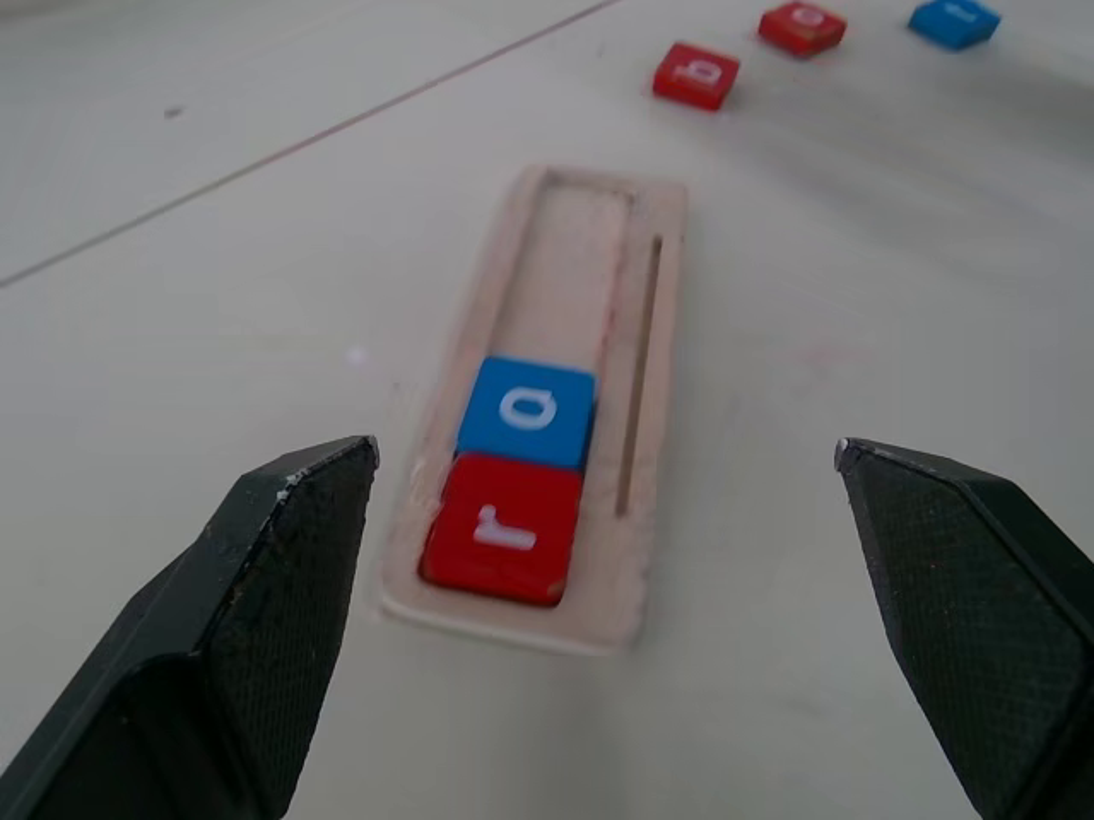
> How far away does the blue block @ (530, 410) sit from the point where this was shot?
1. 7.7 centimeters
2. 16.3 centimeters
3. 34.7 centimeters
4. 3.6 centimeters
2
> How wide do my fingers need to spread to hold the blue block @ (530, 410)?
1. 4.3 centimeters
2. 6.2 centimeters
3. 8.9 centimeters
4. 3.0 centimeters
4
